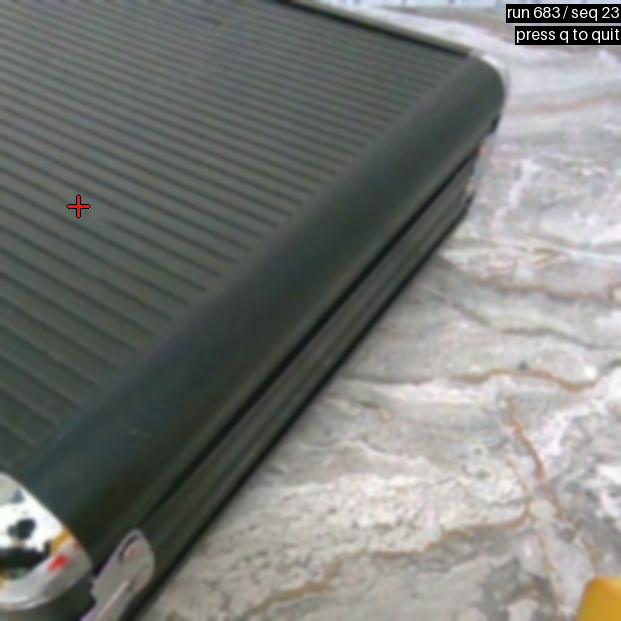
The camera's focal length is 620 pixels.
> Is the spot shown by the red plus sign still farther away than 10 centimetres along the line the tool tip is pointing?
No.
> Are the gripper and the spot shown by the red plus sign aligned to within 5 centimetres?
No.
